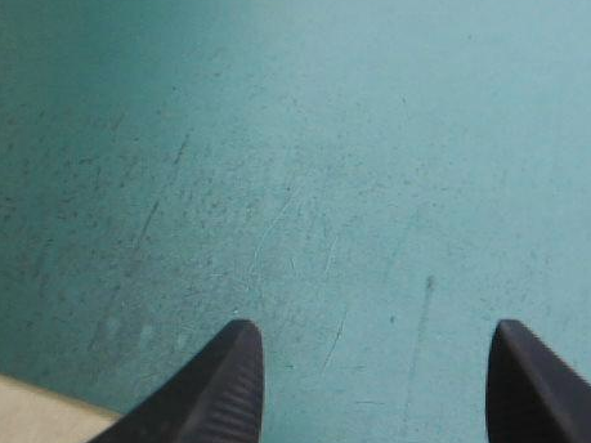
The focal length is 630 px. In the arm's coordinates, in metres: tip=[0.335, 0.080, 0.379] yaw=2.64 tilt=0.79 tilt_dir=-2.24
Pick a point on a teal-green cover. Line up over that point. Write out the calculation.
Teal-green cover: pixel (374, 138)
Spot straight below the gripper: (282, 440)
Offset right in the image ≈ 0.052 m
Offset up in the image ≈ 0.212 m
Image right, in the arm's axes = (cos(yaw), sin(yaw)) = (cos(2.64), sin(2.64)) = (-0.877, 0.481)
Image up, in the arm's axes = (-sin(yaw), cos(yaw)) = (-0.481, -0.877)
Move = offset right × image right + offset up × image up = 0.052 × (-0.877, 0.481) + 0.212 × (-0.481, -0.877) = (-0.148, -0.161) m
New position = tip + move = (0.335, 0.080) + (-0.148, -0.161) = (0.187, -0.081) m
Distance to move = √((-0.148)² + (-0.161)²) = 0.219 m
Already lined up (within 0.02 m)? 0.219 ≥ 0.02, so no
